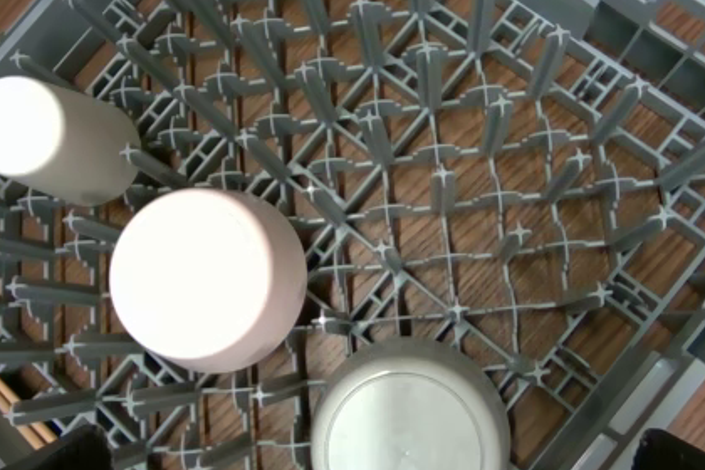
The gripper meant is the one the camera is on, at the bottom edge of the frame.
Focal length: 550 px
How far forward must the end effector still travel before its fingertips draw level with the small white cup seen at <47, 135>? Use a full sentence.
Projected onto the approach axis, the distance from the fingertips to the small white cup seen at <47, 135> comes to 23.2 cm.
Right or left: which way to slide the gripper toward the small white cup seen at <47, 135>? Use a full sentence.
Compared with the jaws, the small white cup seen at <47, 135> is off to the left.
